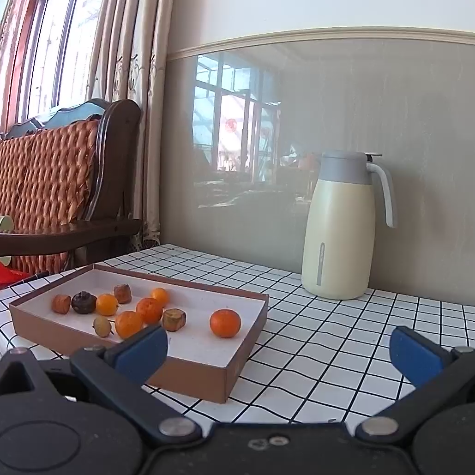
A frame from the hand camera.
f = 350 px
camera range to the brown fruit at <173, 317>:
45.5 centimetres
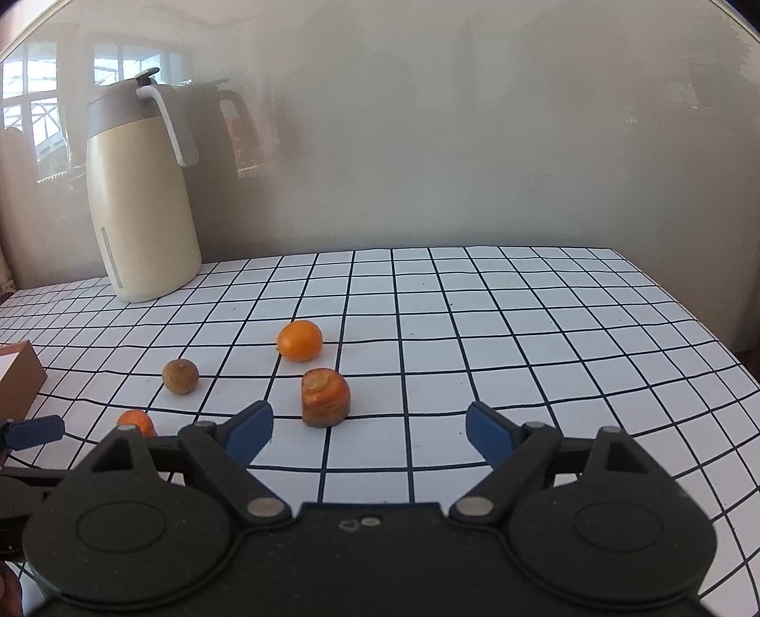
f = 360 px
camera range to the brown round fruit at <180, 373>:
22.7 centimetres
